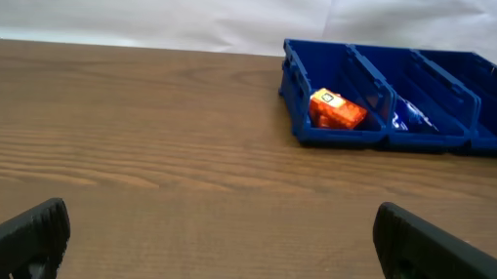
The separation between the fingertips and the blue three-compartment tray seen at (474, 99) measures 395 mm.
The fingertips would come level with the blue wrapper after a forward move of 290 mm.
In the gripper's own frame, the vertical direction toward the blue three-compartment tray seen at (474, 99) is down.
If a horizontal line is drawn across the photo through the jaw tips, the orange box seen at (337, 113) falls above it.
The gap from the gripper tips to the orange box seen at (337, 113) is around 321 mm.
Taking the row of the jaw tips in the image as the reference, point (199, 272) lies below it.
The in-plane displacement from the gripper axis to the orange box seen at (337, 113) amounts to 130 mm to the right and 106 mm down.
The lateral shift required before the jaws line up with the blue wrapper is 230 mm to the right.
